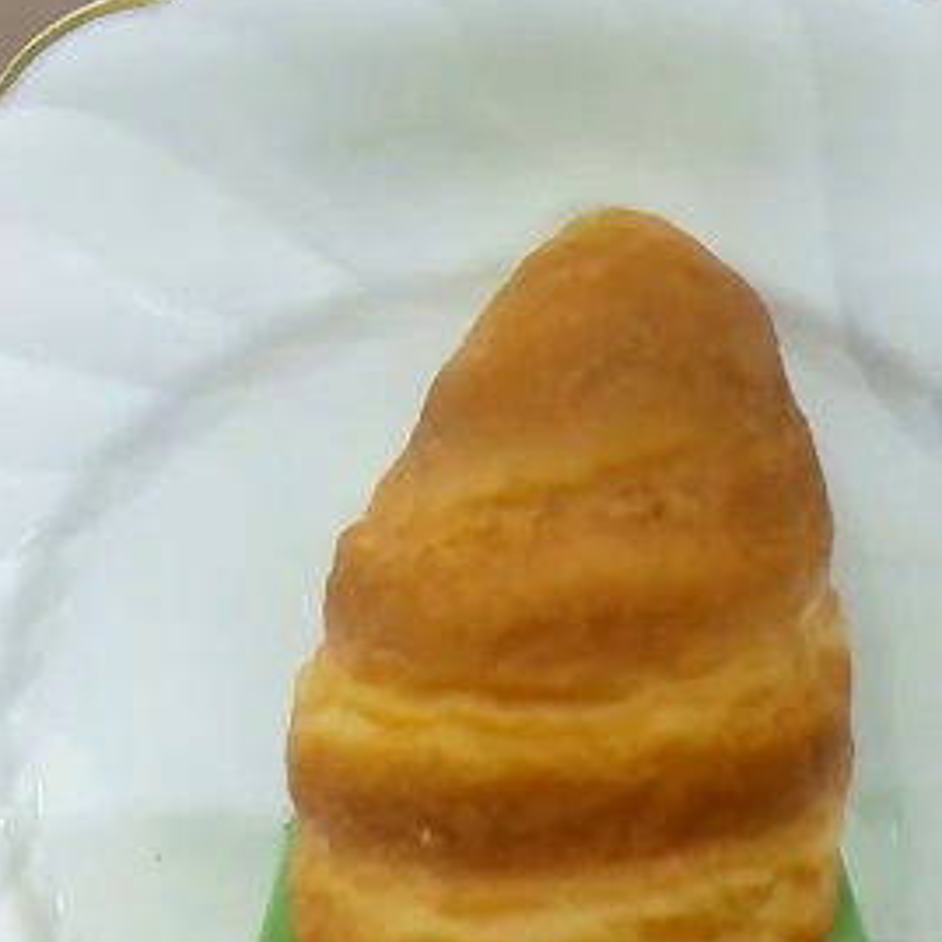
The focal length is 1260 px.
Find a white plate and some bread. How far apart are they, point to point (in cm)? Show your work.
White plate: at (12, 372), depth ~ 13.1 cm
Bread: at (569, 688), depth ~ 10.5 cm
Difference in the image plane ~ 6.7 cm
Depth difference = 13.1 - 10.5 = 2.6 cm
Straight-line distance = sqrt(difference in the image plane**2 + depth difference**2) = sqrt(6.7**2 + 2.6**2) = 7.2 cm
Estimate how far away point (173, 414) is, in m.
0.134
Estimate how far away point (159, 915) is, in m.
0.158
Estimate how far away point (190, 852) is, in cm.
15.5
